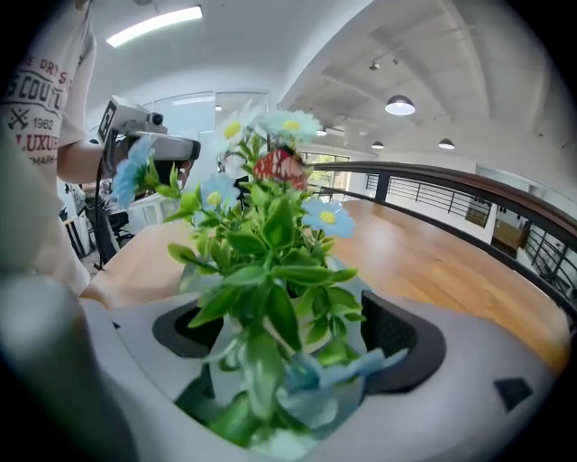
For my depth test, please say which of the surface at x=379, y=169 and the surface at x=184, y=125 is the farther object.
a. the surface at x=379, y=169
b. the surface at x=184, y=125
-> b.
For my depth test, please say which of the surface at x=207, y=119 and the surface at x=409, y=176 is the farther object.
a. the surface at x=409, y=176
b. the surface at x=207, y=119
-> b.
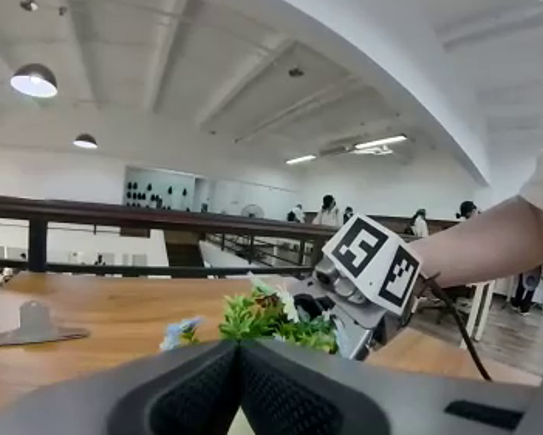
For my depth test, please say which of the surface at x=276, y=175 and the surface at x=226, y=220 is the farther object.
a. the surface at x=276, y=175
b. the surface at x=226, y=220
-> a.
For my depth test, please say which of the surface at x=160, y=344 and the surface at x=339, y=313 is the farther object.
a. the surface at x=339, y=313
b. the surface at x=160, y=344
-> b.
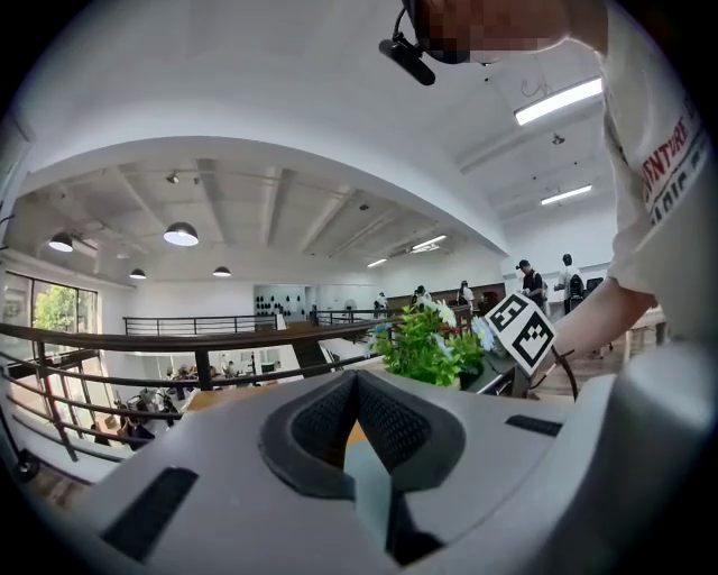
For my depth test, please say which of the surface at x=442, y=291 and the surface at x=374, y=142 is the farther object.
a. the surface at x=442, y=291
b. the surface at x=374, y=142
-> a.
